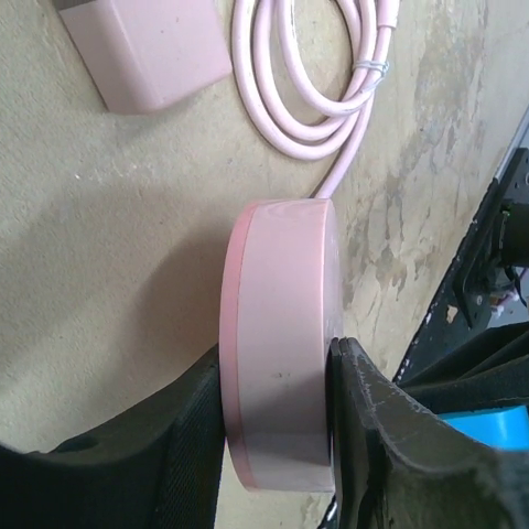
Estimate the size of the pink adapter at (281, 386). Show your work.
Real span ≈ 8.5 cm
Edge pixels: (281, 201), (281, 489)
Apparent span = 489 - 201 = 288 px
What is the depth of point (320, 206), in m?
0.143
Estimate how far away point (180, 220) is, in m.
0.183
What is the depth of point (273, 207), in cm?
14.5
